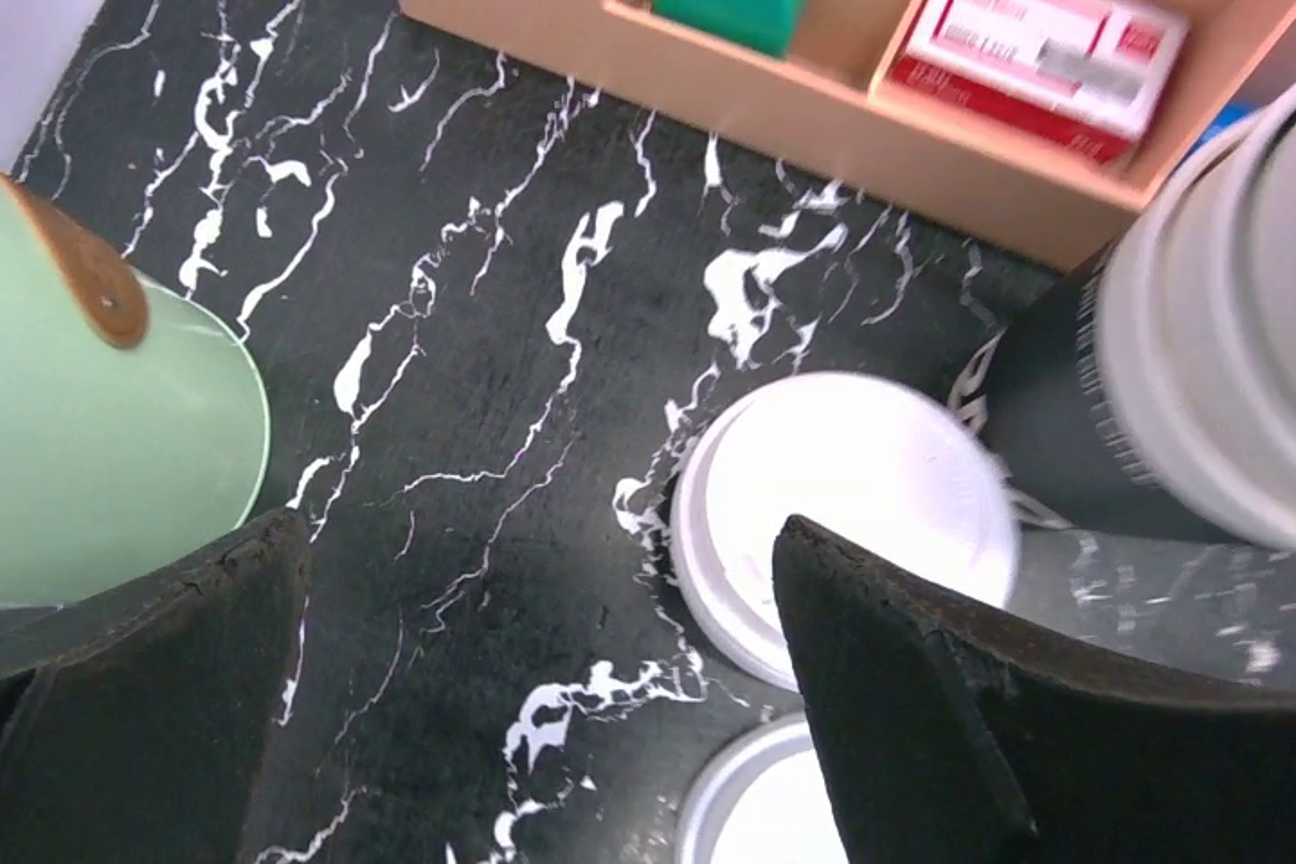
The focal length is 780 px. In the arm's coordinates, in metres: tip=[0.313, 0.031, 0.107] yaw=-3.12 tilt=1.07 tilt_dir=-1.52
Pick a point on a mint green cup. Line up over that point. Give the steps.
Mint green cup: pixel (33, 459)
Where the gripper would land: (561, 555)
Error right in the picture ≈ -0.104 m
Error up in the picture ≈ 0.015 m
Picture right, in the arm's axes = (cos(yaw), sin(yaw)) = (cos(-3.12), sin(-3.12)) = (-1.000, -0.022)
Picture up, in the arm's axes = (-sin(yaw), cos(yaw)) = (0.022, -1.000)
Move = error right × picture right + error up × picture up = -0.104 × (-1.000, -0.022) + 0.015 × (0.022, -1.000) = (0.104, -0.013) m
Target = tip + move = (0.313, 0.031) + (0.104, -0.013) = (0.417, 0.018) m
Length of the move = √(0.104² + (-0.013)²) = 0.105 m
Lined up before the move (within 0.02 m)? 0.105 ≥ 0.02, so no
